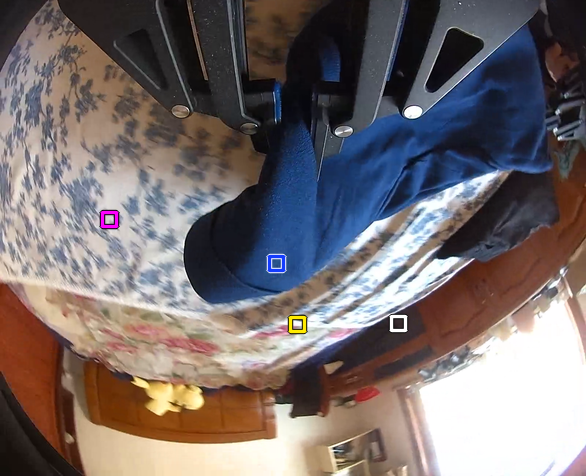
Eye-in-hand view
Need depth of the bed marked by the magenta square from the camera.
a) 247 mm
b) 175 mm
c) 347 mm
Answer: a
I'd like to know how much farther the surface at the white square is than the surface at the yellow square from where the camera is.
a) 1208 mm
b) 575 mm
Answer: b
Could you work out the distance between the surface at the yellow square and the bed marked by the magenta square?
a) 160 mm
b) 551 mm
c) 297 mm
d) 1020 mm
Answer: b
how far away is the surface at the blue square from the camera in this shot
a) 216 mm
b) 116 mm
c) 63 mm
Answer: b
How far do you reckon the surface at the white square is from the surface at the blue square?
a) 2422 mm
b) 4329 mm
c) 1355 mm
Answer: c
